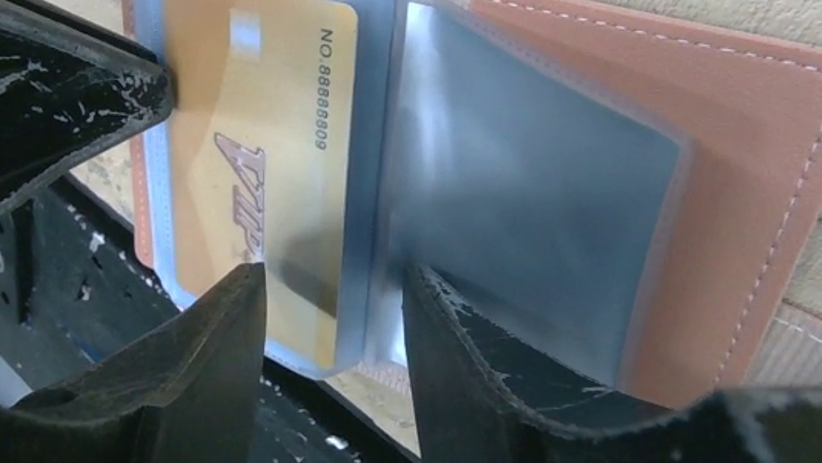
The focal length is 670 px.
Which side of the fingers is the card holder at column 761, row 96 on, and how far over? A rough figure will do. Write numbers in words. Answer: Six centimetres to the right
How much distance separates the camera from the card holder at column 761, row 96? A rough figure will do. Write numbers in words. Answer: Ten centimetres
